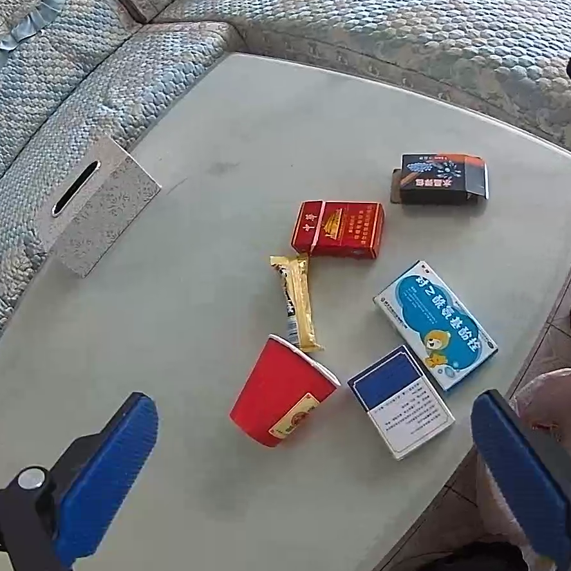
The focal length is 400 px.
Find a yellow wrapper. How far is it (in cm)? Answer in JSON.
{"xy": [299, 302], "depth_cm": 38.3}
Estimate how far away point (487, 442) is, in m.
0.097
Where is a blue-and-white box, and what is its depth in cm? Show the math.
Location: (401, 400)
Edges: (371, 420), (431, 383)
Size in pixels = sqrt((431 - 371)**2 + (420 - 383)**2) = 70 px
Actual size ~ 6.1 cm
Distance from the camera = focal length * actual size / size in pixels = 400 * 6.1 / 70 = 34.9 cm
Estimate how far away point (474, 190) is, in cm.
37.7
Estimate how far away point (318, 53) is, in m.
0.788
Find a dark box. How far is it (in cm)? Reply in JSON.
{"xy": [441, 177], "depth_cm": 39.0}
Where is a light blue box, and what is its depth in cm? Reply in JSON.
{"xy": [435, 326], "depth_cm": 33.8}
